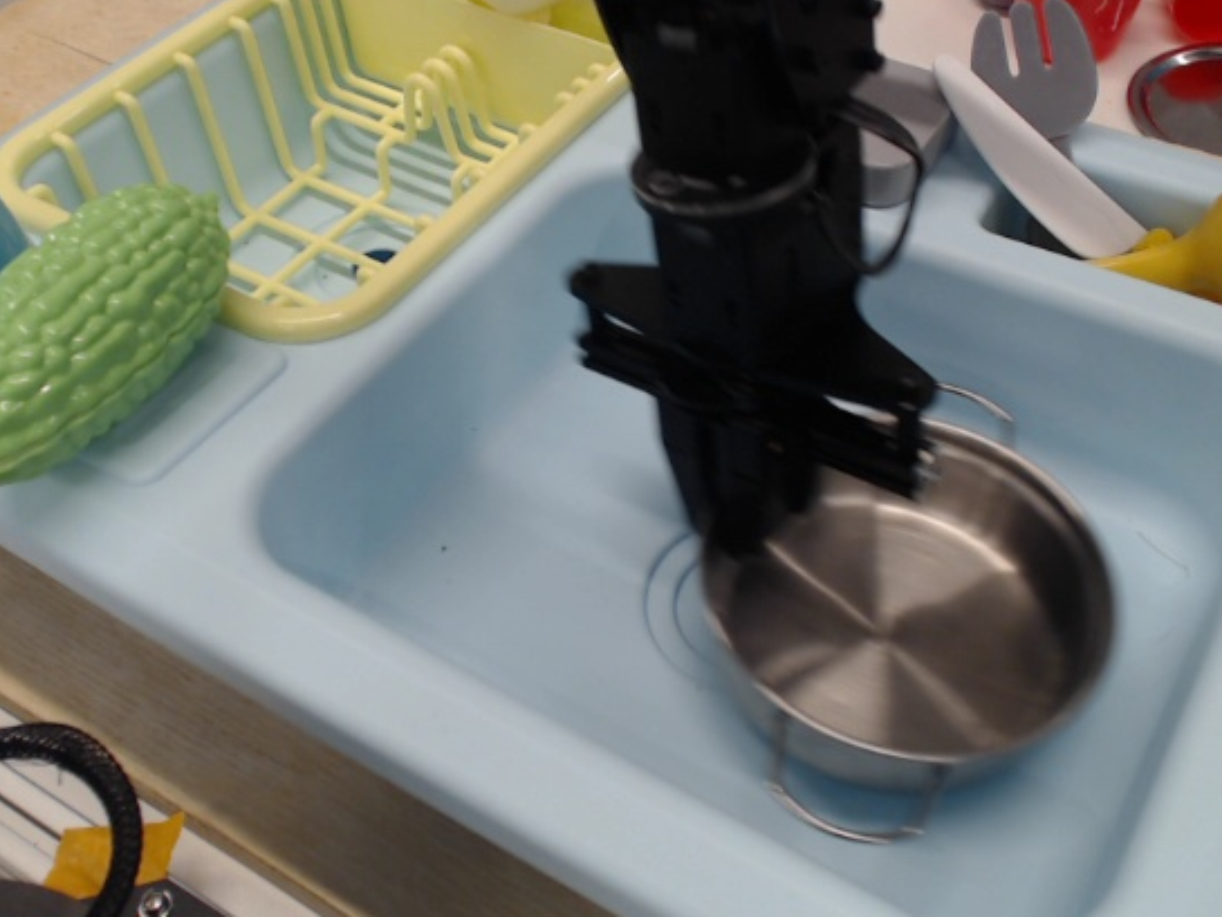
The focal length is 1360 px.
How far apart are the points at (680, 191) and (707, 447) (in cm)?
7.9
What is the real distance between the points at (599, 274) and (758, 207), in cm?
7.5
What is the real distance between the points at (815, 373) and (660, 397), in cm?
4.5
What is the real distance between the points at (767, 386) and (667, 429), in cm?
3.2
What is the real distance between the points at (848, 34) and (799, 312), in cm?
6.5
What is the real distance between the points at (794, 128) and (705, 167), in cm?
2.0
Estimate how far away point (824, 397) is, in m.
0.324
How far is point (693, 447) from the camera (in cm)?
33.4
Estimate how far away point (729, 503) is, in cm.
35.7
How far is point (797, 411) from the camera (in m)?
0.315
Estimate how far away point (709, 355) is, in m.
0.313
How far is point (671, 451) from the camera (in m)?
0.341
